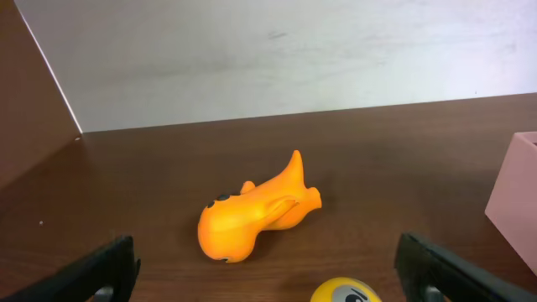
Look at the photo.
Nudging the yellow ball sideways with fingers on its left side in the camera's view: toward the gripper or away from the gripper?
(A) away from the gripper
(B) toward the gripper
A
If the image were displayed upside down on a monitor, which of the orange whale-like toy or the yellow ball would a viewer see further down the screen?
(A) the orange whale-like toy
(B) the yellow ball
A
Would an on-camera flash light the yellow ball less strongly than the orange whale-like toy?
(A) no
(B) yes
A
